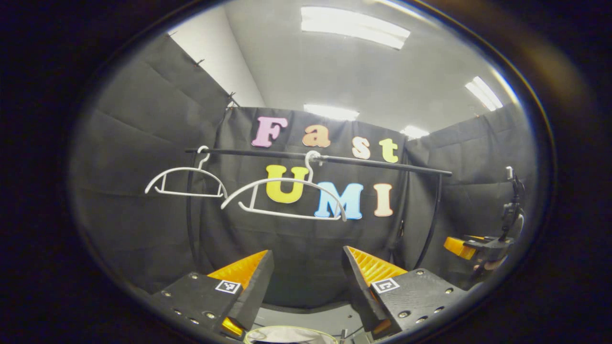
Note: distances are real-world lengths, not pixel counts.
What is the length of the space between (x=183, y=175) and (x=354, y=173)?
1.353 meters

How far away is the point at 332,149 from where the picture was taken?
1349mm

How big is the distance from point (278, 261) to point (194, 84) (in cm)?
173.5

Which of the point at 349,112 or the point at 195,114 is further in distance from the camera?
the point at 349,112

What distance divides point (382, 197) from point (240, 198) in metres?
1.213

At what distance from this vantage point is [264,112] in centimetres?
138.4

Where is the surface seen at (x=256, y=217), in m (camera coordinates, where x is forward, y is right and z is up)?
(1.101, -0.375, -0.385)

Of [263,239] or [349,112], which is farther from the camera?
[349,112]

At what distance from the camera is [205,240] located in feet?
3.229

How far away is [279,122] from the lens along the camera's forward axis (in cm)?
134.1

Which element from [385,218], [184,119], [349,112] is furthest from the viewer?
[349,112]

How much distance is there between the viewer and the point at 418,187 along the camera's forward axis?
118.6 centimetres

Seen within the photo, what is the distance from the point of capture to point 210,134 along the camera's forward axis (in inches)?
43.50

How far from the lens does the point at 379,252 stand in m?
1.088

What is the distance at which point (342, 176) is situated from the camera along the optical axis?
1249 mm

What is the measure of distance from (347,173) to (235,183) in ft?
3.056

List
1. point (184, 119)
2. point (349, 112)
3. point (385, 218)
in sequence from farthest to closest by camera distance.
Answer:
1. point (349, 112)
2. point (385, 218)
3. point (184, 119)

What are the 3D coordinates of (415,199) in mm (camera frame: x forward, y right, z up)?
(1142, 1038, -276)

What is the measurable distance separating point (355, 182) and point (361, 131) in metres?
0.653

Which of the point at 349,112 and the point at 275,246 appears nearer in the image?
the point at 275,246

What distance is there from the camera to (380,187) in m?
1.254

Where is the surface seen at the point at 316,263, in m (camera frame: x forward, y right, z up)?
(1.014, 0.090, -0.808)

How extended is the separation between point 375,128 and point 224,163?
5.194ft
